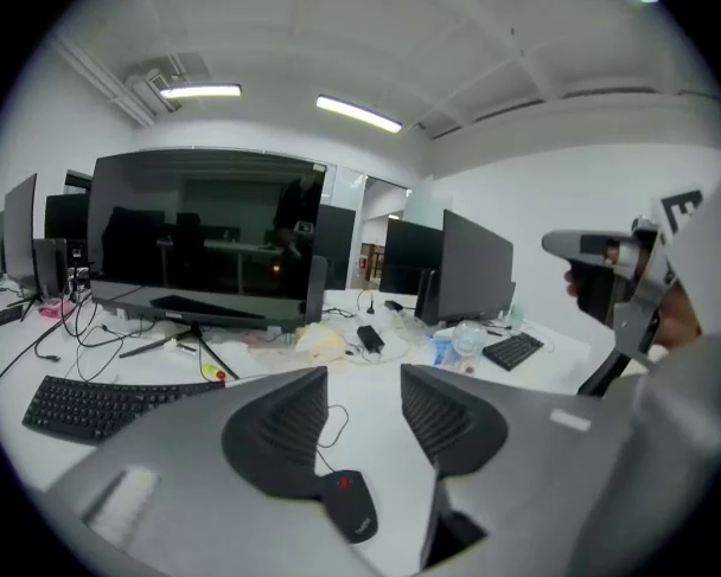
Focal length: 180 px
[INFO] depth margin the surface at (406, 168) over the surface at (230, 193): 252.8 centimeters
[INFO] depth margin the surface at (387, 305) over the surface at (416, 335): 17.6 centimeters
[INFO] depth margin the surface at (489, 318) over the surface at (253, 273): 58.4 centimeters
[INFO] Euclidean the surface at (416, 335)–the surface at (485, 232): 49.4 centimeters
